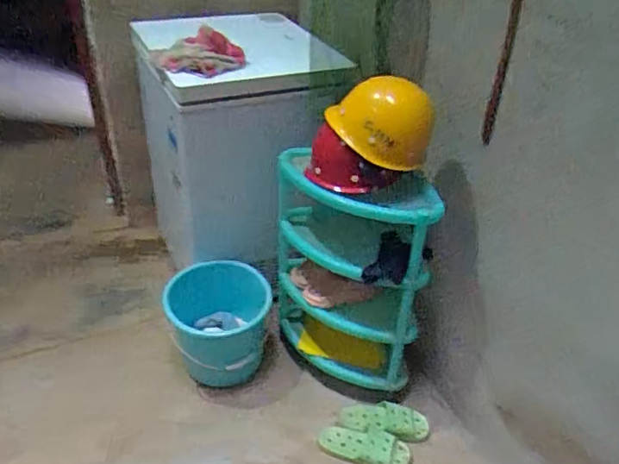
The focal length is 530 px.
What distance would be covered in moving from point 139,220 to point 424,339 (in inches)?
45.34

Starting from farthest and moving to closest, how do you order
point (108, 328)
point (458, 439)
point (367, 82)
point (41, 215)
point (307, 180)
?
point (41, 215) → point (108, 328) → point (458, 439) → point (307, 180) → point (367, 82)

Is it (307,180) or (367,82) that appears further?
(307,180)

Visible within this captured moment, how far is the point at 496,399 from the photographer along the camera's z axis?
4.502 ft

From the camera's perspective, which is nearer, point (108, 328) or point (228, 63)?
point (228, 63)

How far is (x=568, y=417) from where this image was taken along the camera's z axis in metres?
1.275

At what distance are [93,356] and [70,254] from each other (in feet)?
1.869

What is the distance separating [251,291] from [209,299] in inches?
5.20

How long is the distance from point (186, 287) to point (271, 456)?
20.79 inches

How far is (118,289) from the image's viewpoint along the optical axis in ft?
5.974

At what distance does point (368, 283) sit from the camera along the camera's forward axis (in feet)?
4.213

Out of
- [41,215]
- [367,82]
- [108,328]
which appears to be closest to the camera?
[367,82]

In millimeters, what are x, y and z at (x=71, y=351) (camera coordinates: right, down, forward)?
(-753, 379, 1676)

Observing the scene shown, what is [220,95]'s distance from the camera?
1287 mm

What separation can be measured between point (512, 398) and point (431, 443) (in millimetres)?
242

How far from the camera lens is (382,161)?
1.145 metres

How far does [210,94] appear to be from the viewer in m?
1.277

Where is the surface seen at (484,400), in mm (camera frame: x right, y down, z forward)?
(460, 441, 1385)

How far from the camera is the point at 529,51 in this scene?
1055mm

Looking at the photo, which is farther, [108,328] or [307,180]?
[108,328]

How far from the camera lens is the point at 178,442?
1447 mm

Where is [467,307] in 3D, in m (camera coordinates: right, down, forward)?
(0.414, 0.197, 1.383)

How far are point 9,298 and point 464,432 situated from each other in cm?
150.7
